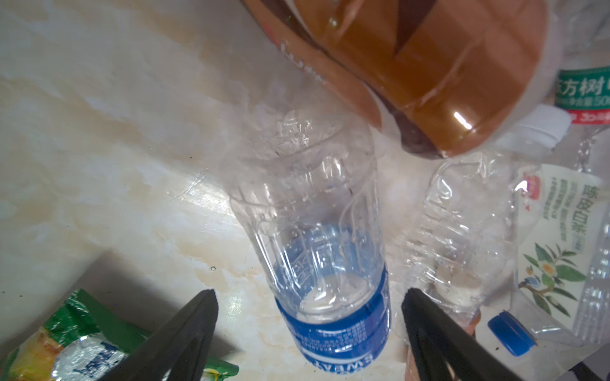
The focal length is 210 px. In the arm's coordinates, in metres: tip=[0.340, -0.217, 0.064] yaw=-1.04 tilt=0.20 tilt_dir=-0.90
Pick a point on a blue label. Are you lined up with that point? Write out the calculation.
Blue label: at (340, 340)
Spot straight below the gripper: (289, 225)
Error right in the image ≈ 0.014 m
Error up in the image ≈ -0.018 m
Image right, in the arm's axes = (cos(yaw), sin(yaw)) = (cos(-1.04), sin(-1.04)) = (0.506, -0.862)
Image up, in the arm's axes = (-sin(yaw), cos(yaw)) = (0.862, 0.506)
Move = error right · image right + error up · image up = 0.014 · (0.506, -0.862) + (-0.018) · (0.862, 0.506) = (-0.008, -0.021) m
Goal = tip + move = (0.340, -0.217) + (-0.008, -0.021) = (0.332, -0.238) m
Length of the move = √((-0.008)² + (-0.021)²) = 0.022 m
Lined up (within 0.02 m)? 0.022 ≥ 0.02, so no
